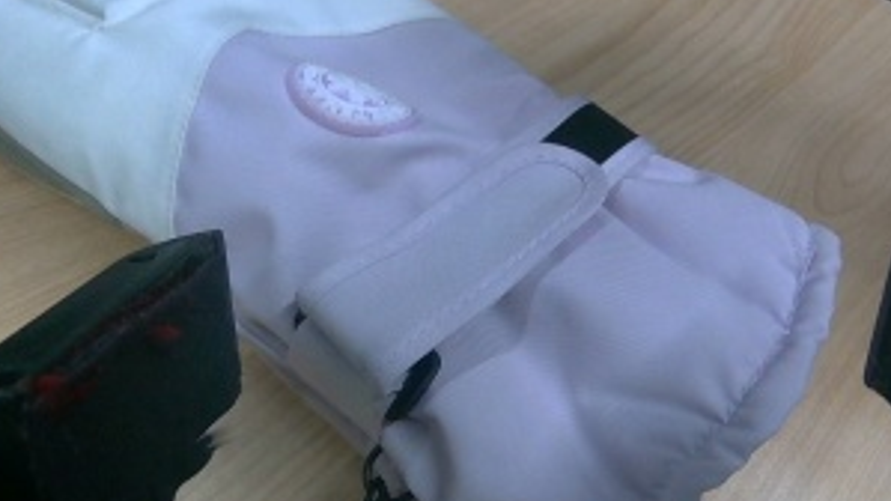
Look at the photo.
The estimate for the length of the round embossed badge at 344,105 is three centimetres.
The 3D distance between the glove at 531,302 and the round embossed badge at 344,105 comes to six centimetres.
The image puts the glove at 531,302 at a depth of thirteen centimetres.
